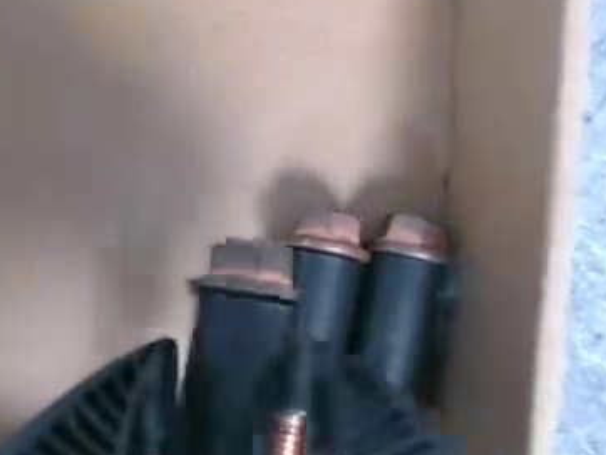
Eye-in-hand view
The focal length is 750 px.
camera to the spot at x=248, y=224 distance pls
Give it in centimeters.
18.1 centimeters
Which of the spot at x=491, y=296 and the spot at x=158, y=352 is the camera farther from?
The spot at x=491, y=296
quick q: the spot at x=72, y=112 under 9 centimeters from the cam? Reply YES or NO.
NO
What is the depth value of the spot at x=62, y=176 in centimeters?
17.4 centimeters
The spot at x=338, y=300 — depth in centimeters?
16.6 centimeters
